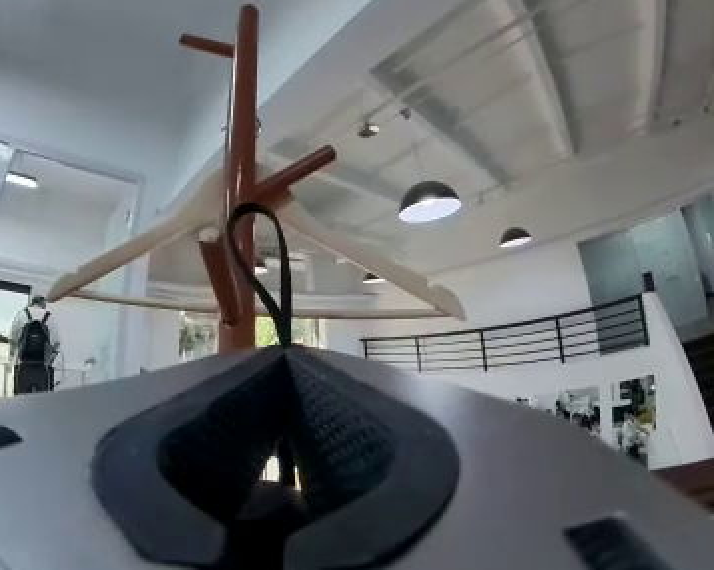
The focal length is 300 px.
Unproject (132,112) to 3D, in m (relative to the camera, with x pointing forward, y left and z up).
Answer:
(1.663, 1.751, 1.291)

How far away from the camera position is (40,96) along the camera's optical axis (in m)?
1.101

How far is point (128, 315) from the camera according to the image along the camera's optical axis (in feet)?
5.432

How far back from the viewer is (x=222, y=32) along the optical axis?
1.447m

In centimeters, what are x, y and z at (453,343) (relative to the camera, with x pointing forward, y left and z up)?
(638.4, -195.8, -122.0)

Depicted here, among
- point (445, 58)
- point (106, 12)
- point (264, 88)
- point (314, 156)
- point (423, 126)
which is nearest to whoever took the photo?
point (314, 156)

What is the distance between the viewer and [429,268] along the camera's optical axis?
652.6cm

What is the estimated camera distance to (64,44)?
1141mm

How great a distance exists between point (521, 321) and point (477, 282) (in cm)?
110.5

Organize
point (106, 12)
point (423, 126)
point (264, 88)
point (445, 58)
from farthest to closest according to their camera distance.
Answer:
point (423, 126) > point (445, 58) > point (106, 12) > point (264, 88)

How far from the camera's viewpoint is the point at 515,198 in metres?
5.065

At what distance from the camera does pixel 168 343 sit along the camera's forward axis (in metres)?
4.620

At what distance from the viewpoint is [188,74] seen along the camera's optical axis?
6.386 ft

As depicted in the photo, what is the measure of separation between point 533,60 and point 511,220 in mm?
2984

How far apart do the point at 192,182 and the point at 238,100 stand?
5.215 feet

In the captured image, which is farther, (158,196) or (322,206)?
(322,206)

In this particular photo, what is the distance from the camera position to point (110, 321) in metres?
1.664

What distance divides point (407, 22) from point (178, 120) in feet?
7.141

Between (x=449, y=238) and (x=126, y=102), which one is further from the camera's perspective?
(x=449, y=238)

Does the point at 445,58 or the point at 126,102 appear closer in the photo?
the point at 126,102

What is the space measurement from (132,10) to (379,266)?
2784mm

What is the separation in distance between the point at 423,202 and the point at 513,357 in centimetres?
446.6

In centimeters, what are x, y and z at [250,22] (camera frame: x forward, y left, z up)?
(27.6, 12.7, 33.7)
